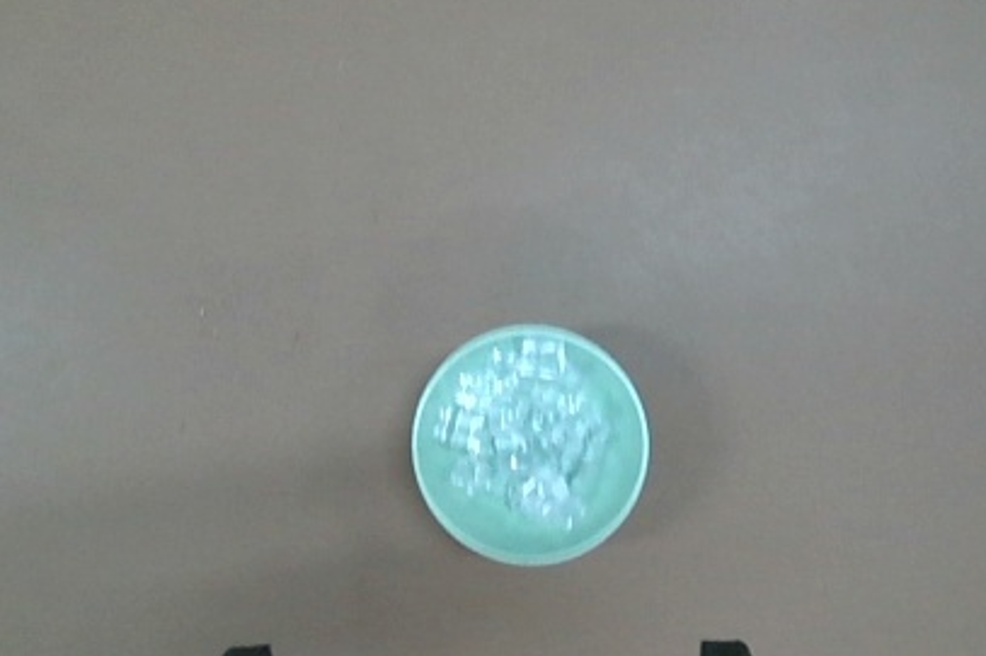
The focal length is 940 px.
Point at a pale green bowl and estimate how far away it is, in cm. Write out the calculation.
Pixel: (476, 519)
Endpoints: (530, 325), (530, 565)
Size in pixels = 565 - 325 = 240 px
Real size ≈ 13.8 cm
Depth = focal length * real size / size in pixels = 940 * 13.8 / 240 = 54.0 cm
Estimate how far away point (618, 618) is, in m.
0.585
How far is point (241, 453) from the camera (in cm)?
59.3
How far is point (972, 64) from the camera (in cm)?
56.6
